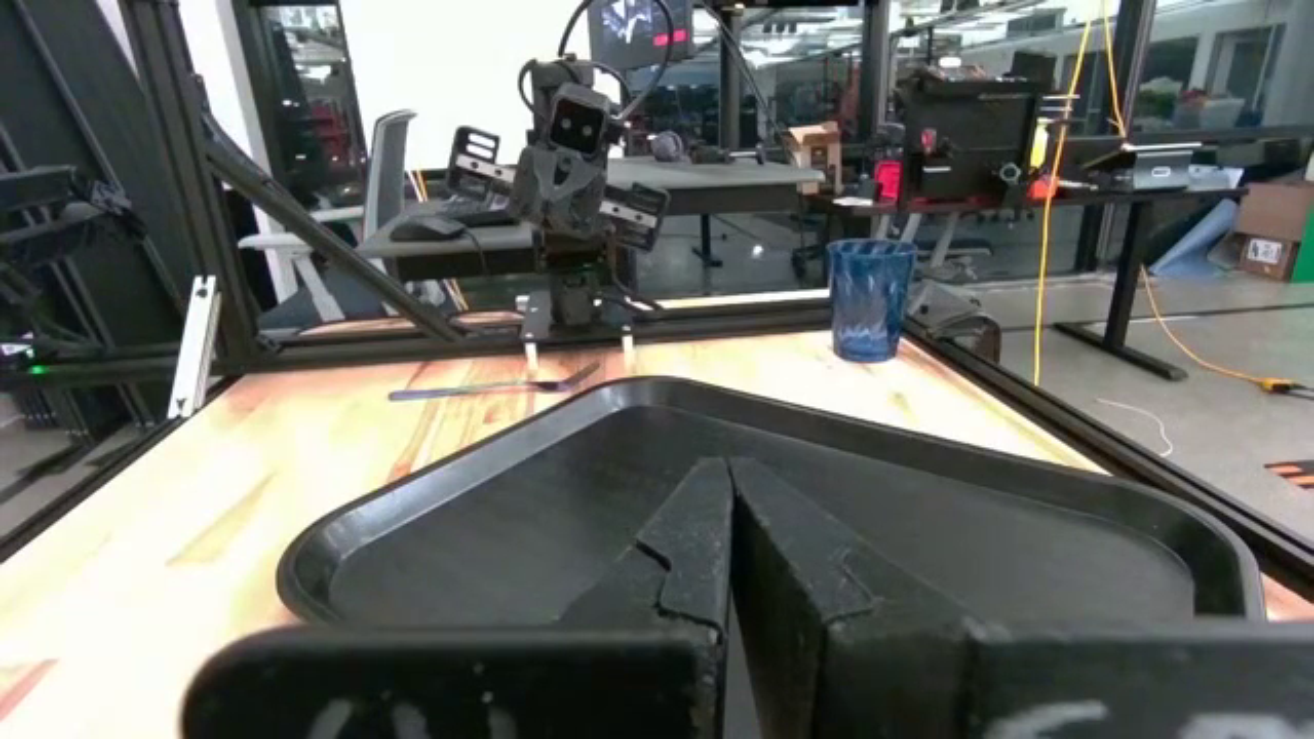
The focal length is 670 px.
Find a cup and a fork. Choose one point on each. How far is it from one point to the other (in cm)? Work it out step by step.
Cup: pixel (869, 302), depth ≈ 67.1 cm
Fork: pixel (483, 389), depth ≈ 64.9 cm
Difference in the image plane ≈ 39.3 cm
Depth difference = 67.1 − 64.9 = 2.2 cm
Total distance = √(difference in the image plane² + depth difference²) = √(39.3² + 2.2²) = 39.4 cm
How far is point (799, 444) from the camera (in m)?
0.513
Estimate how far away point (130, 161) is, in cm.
250.7
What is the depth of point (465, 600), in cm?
36.1
